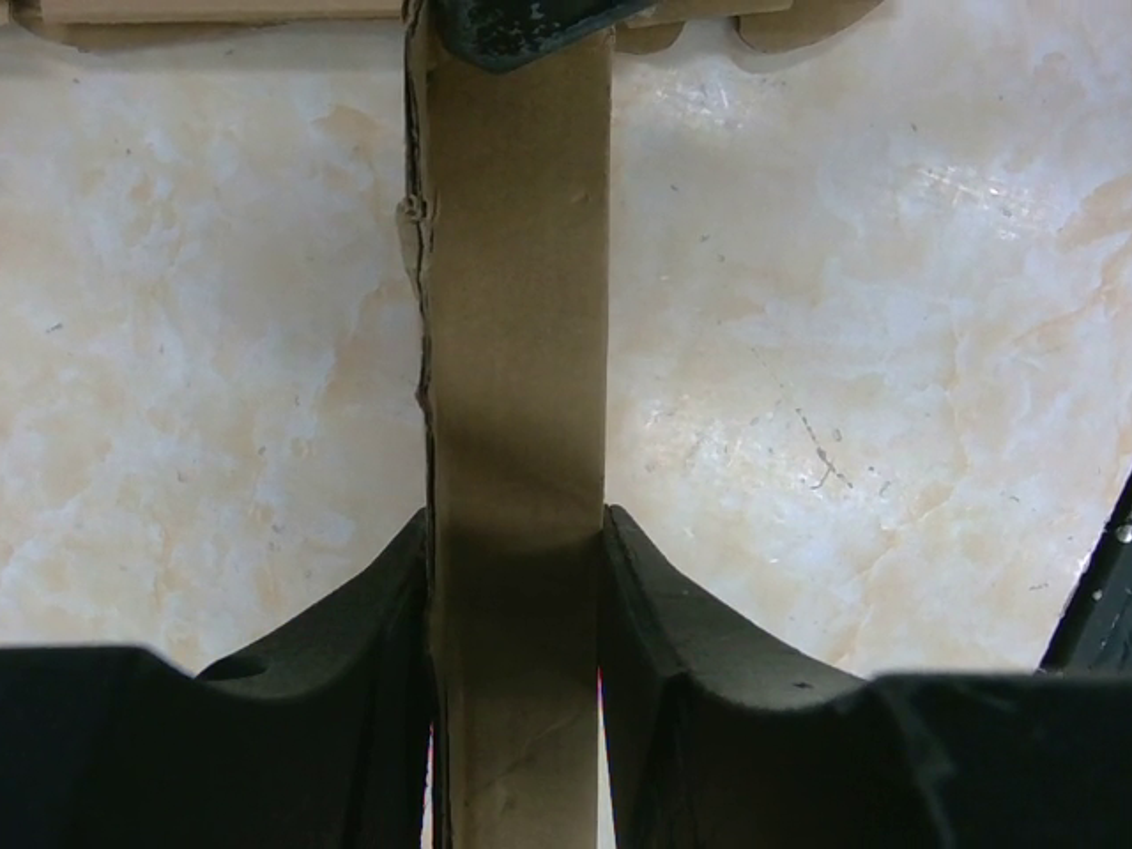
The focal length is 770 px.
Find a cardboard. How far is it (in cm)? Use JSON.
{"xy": [508, 131], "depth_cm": 11.6}
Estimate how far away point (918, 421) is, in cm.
25.0
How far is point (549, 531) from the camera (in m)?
0.126
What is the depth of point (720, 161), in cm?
24.2
